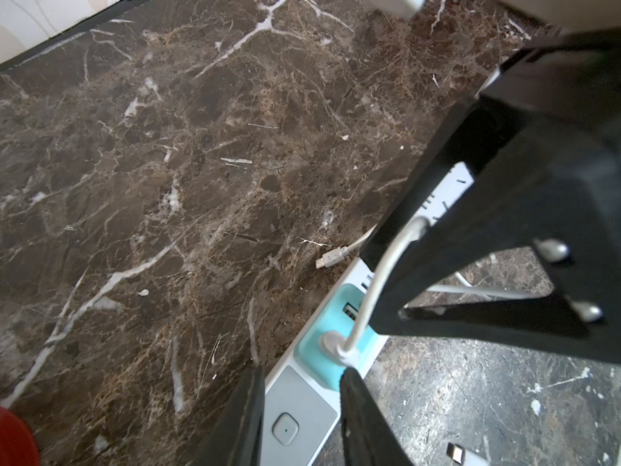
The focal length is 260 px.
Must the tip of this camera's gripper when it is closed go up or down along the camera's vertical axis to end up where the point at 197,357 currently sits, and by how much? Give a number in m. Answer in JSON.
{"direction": "down", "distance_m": 0.028}

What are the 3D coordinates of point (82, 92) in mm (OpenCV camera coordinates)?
(-197, -113, 216)

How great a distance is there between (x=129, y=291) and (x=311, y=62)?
0.259 metres

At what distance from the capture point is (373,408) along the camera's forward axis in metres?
0.073

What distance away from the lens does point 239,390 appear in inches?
3.12

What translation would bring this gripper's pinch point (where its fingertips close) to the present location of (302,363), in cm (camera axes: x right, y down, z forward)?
(-0.1, 2.1, 5.7)

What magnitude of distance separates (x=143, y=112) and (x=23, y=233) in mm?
123

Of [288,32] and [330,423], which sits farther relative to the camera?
[288,32]

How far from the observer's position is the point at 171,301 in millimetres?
179

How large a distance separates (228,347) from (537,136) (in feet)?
0.606

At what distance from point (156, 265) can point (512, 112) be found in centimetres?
21.0

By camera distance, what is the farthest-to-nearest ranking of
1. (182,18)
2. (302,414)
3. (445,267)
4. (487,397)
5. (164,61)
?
(182,18) → (164,61) → (487,397) → (302,414) → (445,267)

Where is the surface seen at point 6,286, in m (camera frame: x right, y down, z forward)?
(-0.202, 0.033, 0.164)

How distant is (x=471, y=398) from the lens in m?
0.196

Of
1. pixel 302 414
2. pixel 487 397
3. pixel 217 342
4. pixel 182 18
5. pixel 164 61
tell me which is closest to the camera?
pixel 302 414

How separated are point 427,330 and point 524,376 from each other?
0.585 ft

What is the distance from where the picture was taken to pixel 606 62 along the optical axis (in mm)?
68

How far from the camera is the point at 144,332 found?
171 mm

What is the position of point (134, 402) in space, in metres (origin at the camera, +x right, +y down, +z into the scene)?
(-0.110, 0.099, 0.158)

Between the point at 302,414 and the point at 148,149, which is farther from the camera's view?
the point at 148,149

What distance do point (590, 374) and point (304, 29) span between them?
39.8cm

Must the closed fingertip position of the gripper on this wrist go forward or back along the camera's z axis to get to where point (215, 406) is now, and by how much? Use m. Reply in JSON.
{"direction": "forward", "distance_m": 0.071}

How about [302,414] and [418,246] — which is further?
[302,414]

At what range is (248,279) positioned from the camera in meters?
0.193

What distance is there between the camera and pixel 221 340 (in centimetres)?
17.8

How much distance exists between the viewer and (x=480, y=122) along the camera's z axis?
0.100 m

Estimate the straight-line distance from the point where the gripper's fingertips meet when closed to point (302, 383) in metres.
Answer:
0.064
